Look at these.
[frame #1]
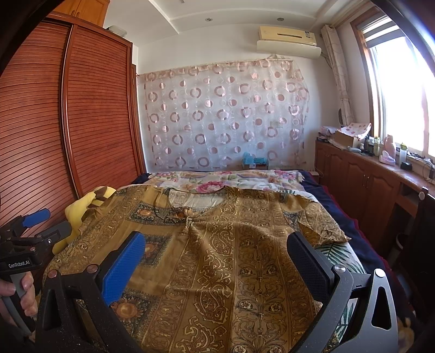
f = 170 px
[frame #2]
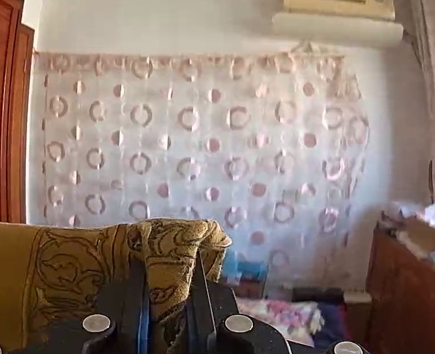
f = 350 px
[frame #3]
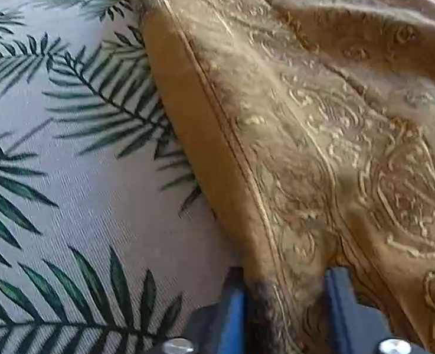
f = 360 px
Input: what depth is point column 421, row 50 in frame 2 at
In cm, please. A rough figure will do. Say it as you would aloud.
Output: one hundred eighty centimetres
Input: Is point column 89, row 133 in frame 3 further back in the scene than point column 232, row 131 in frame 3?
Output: yes
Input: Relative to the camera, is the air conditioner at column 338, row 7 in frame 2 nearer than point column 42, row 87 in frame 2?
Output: yes
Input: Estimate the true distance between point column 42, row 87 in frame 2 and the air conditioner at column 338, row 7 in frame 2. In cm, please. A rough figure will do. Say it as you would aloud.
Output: one hundred ninety-nine centimetres
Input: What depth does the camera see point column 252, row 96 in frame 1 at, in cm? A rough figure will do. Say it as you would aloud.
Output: one hundred eighty centimetres
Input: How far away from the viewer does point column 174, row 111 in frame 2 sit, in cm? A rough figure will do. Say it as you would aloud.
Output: two hundred eighteen centimetres
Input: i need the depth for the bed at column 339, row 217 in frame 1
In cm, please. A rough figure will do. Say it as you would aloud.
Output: seventy-one centimetres
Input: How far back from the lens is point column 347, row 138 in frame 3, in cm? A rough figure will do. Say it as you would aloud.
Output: fifteen centimetres
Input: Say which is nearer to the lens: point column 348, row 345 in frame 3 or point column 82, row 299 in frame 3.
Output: point column 348, row 345 in frame 3
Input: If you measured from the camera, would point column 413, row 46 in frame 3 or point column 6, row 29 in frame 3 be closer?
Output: point column 413, row 46 in frame 3
